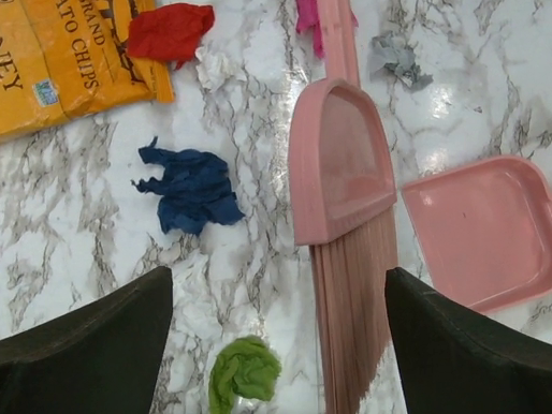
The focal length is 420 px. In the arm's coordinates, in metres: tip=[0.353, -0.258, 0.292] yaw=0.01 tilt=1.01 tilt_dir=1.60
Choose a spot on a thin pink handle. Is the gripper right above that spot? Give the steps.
Thin pink handle: at (343, 59)
Where the gripper would land: (300, 281)
Offset right in the image ≈ 0.024 m
Offset up in the image ≈ 0.079 m
Image right, in the arm's axes = (cos(yaw), sin(yaw)) = (cos(0.01), sin(0.01)) = (1.000, 0.010)
Image up, in the arm's axes = (-sin(yaw), cos(yaw)) = (-0.010, 1.000)
Move = offset right × image right + offset up × image up = 0.024 × (1.000, 0.010) + 0.079 × (-0.010, 1.000) = (0.023, 0.079) m
New position = tip + move = (0.353, -0.258) + (0.023, 0.079) = (0.376, -0.179) m
Distance to move = √(0.023² + 0.079²) = 0.082 m
Lined up (within 0.02 m)? 0.082 ≥ 0.02, so no
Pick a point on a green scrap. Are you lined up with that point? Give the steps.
Green scrap: at (245, 371)
Where the gripper would land: (300, 281)
Offset right in the image ≈ -0.051 m
Offset up in the image ≈ -0.082 m
Image right, in the arm's axes = (cos(yaw), sin(yaw)) = (cos(0.01), sin(0.01)) = (1.000, 0.010)
Image up, in the arm's axes = (-sin(yaw), cos(yaw)) = (-0.010, 1.000)
Move = offset right × image right + offset up × image up = -0.051 × (1.000, 0.010) + (-0.082) × (-0.010, 1.000) = (-0.050, -0.083) m
New position = tip + move = (0.353, -0.258) + (-0.050, -0.083) = (0.303, -0.341) m
Distance to move = √((-0.050)² + (-0.083)²) = 0.097 m
Lined up (within 0.02 m)? 0.097 ≥ 0.02, so no
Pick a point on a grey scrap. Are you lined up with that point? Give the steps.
Grey scrap: at (393, 55)
Where the gripper would land: (300, 281)
Offset right in the image ≈ 0.098 m
Offset up in the image ≈ 0.230 m
Image right, in the arm's axes = (cos(yaw), sin(yaw)) = (cos(0.01), sin(0.01)) = (1.000, 0.010)
Image up, in the arm's axes = (-sin(yaw), cos(yaw)) = (-0.010, 1.000)
Move = offset right × image right + offset up × image up = 0.098 × (1.000, 0.010) + 0.230 × (-0.010, 1.000) = (0.096, 0.231) m
New position = tip + move = (0.353, -0.258) + (0.096, 0.231) = (0.449, -0.027) m
Distance to move = √(0.096² + 0.231²) = 0.250 m
Lined up (within 0.02 m)? 0.250 ≥ 0.02, so no
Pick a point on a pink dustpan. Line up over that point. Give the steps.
Pink dustpan: at (491, 225)
Where the gripper would land: (300, 281)
Offset right in the image ≈ 0.191 m
Offset up in the image ≈ 0.054 m
Image right, in the arm's axes = (cos(yaw), sin(yaw)) = (cos(0.01), sin(0.01)) = (1.000, 0.010)
Image up, in the arm's axes = (-sin(yaw), cos(yaw)) = (-0.010, 1.000)
Move = offset right × image right + offset up × image up = 0.191 × (1.000, 0.010) + 0.054 × (-0.010, 1.000) = (0.190, 0.056) m
New position = tip + move = (0.353, -0.258) + (0.190, 0.056) = (0.543, -0.202) m
Distance to move = √(0.190² + 0.056²) = 0.198 m
Already lined up (within 0.02 m)? 0.198 ≥ 0.02, so no
